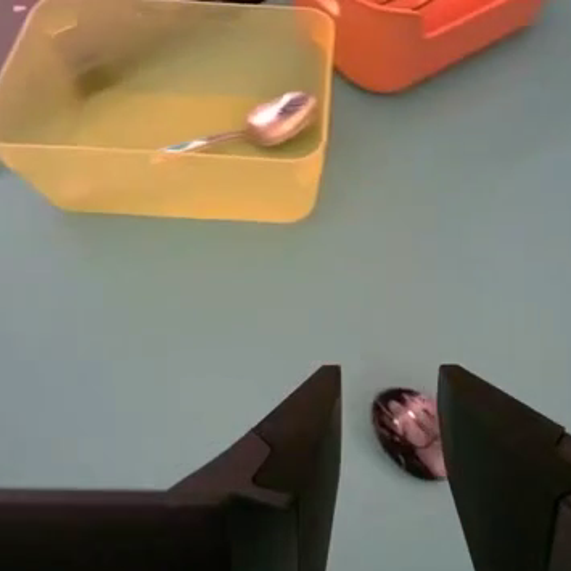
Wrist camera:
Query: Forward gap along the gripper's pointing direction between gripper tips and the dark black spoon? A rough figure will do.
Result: Only counting the approach direction, the dark black spoon is forward of the fingertip plane by 12 cm.
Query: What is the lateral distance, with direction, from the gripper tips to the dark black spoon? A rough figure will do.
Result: Compared with the fingertips, the dark black spoon sits off to the side by 2 cm right.
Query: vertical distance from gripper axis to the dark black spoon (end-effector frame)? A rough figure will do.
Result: In gripper coordinates, the vertical delta from the gripper's pointing axis to the dark black spoon is 9 cm down.
